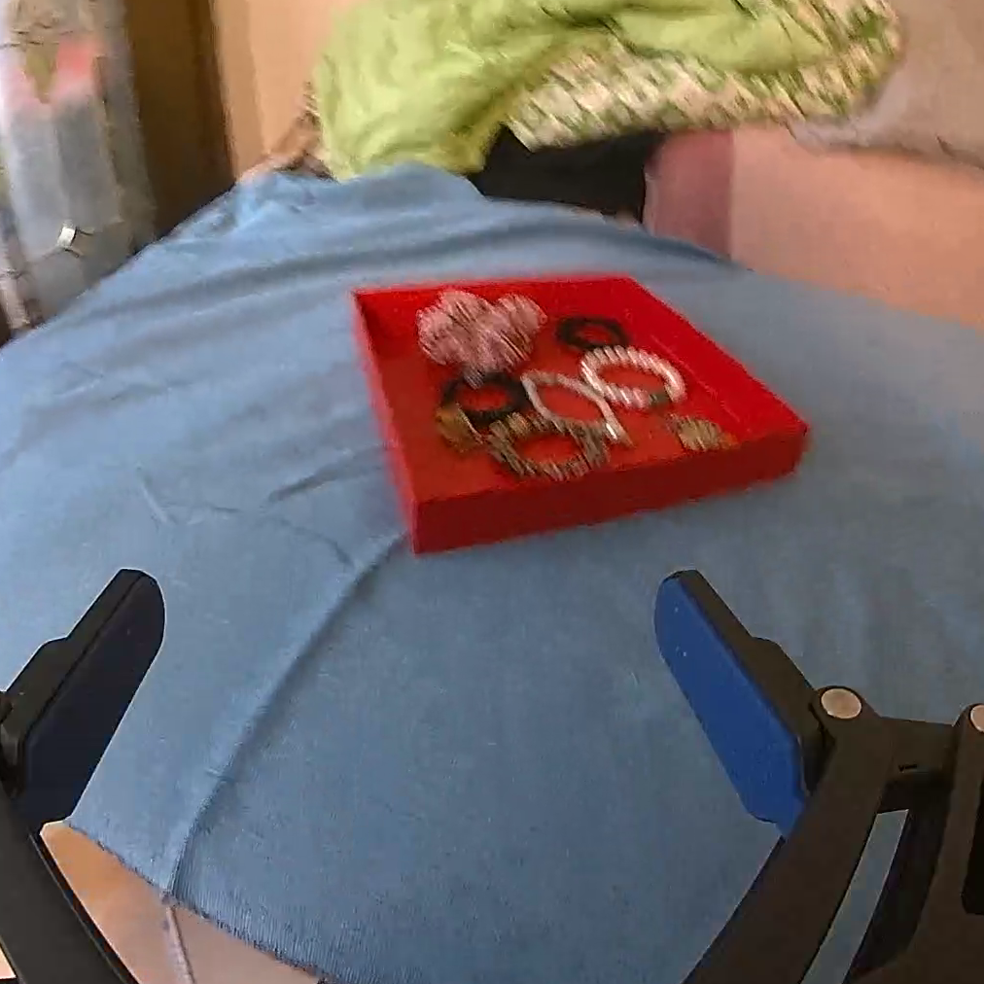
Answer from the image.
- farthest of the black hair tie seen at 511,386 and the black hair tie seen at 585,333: black hair tie seen at 585,333
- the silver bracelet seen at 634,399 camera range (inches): 14.3
